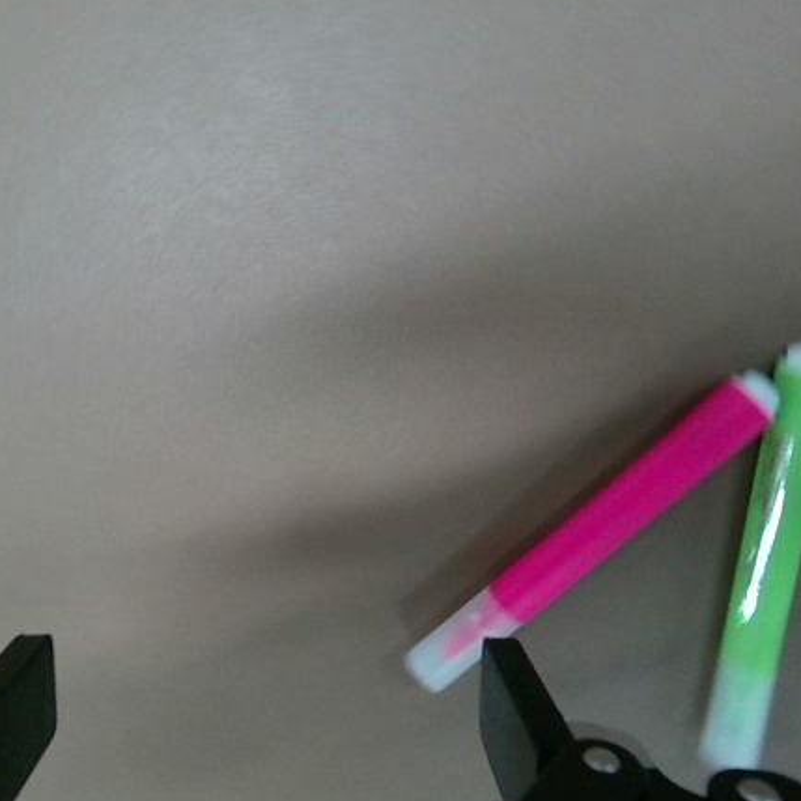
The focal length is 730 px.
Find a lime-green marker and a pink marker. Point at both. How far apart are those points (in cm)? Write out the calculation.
Lime-green marker: at (781, 497), depth ≈ 19.7 cm
Pink marker: at (734, 413), depth ≈ 19.2 cm
Gap in the image plane ≈ 2.8 cm
Depth gap = 19.7 - 19.2 = 0.5 cm
Total distance = √(gap in the image plane² + depth gap²) = √(2.8² + 0.5²) = 2.8 cm
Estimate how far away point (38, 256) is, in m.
0.217
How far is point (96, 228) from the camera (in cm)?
21.2
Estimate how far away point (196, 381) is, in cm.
21.9
